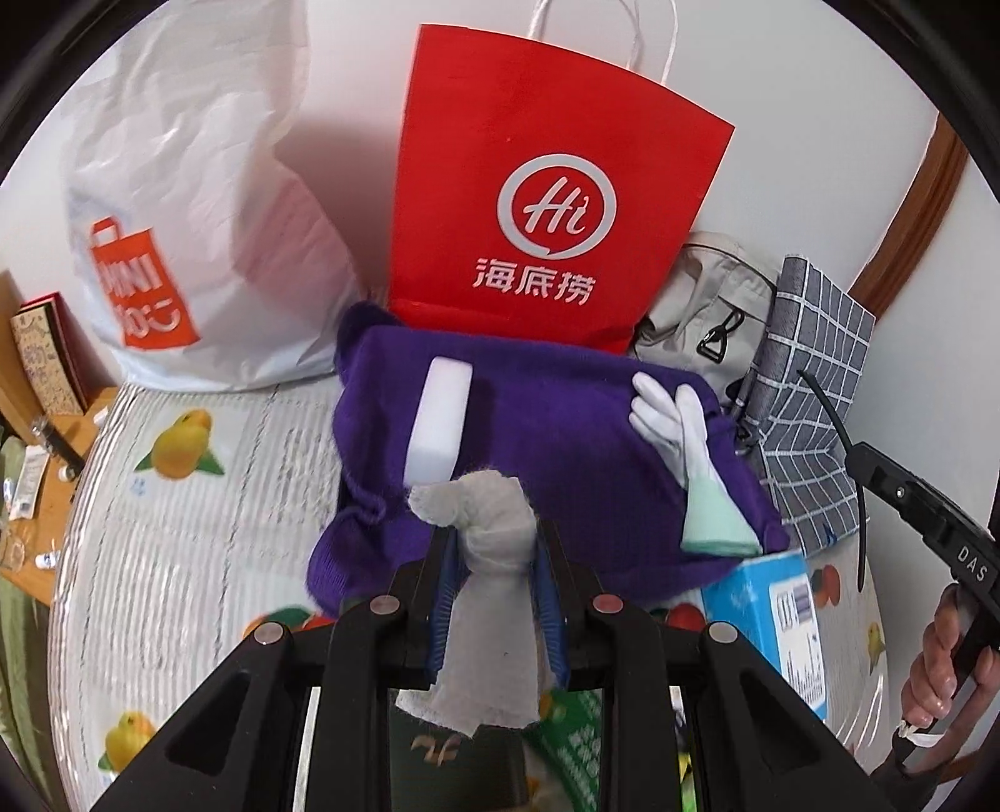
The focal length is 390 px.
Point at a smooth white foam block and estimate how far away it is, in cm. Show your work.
Pixel: (437, 425)
Edge pixels: (414, 420), (462, 431)
Apparent size = sqrt((462 - 414)**2 + (431 - 420)**2) = 49 px
True size ~ 3.0 cm
Distance from the camera = focal length * true size / apparent size = 390 * 3.0 / 49 = 23.9 cm
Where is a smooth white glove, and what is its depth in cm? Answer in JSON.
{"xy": [675, 418], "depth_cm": 29.7}
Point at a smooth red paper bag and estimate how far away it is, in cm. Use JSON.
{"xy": [550, 187], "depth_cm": 21.9}
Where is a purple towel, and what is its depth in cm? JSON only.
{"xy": [562, 437], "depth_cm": 31.0}
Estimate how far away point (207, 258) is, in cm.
14.5
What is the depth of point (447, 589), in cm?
9.3
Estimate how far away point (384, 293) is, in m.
0.30
